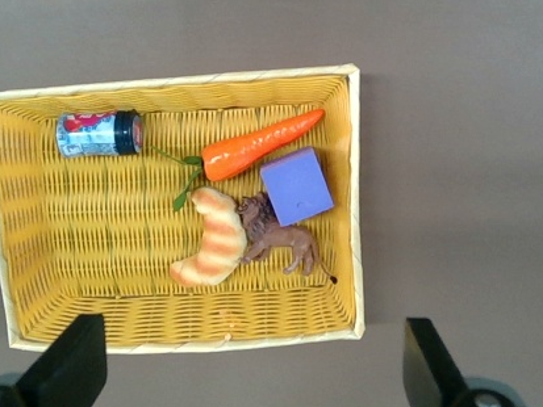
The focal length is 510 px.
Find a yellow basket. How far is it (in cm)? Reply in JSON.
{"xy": [90, 234], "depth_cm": 59.1}
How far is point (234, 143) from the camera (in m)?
0.541
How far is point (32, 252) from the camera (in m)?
0.571
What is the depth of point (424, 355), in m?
0.125
